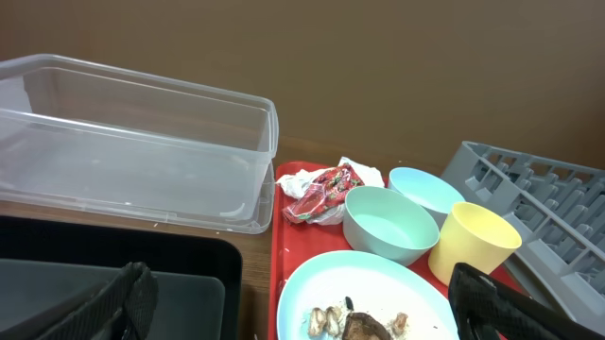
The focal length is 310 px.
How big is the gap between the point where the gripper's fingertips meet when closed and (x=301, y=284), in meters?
0.212

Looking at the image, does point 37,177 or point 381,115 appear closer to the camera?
point 37,177

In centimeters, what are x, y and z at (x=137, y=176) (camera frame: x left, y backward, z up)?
(17.2, -31.8, -0.6)

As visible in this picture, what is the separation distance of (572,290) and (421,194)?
225mm

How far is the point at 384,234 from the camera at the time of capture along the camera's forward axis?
1.343ft

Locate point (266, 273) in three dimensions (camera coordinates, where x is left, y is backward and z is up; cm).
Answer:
(3.8, -31.3, -10.5)

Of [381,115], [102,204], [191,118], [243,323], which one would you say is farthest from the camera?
[381,115]

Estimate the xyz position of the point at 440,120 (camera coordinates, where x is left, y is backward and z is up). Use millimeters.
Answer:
(-287, -637, 105)

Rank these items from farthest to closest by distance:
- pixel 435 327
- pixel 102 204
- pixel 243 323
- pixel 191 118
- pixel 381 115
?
1. pixel 381 115
2. pixel 191 118
3. pixel 102 204
4. pixel 435 327
5. pixel 243 323

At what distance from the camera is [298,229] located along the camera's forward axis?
38.0 cm

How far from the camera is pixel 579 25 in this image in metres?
0.559

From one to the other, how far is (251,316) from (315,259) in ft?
0.275

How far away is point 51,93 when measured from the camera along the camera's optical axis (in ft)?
1.366

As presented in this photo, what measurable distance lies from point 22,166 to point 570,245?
1.943ft

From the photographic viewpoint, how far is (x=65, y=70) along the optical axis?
0.409m

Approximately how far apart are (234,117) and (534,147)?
665mm

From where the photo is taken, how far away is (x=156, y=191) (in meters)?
0.333

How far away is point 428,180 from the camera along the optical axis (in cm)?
50.6

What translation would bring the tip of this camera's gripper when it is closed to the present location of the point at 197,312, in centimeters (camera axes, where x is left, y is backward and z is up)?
(8.8, -16.1, -8.5)

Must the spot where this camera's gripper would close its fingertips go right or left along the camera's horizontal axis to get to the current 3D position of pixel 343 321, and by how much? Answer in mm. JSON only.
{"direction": "right", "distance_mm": 37}

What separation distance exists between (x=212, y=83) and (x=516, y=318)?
580 millimetres

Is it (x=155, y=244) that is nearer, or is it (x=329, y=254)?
(x=155, y=244)

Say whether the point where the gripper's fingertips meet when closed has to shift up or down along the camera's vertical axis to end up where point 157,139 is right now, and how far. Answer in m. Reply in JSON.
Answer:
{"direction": "up", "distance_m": 0.063}

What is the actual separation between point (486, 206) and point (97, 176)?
0.513 m

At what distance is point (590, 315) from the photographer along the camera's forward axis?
0.307 m

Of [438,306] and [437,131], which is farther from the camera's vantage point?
[437,131]

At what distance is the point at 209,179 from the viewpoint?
32.5 centimetres
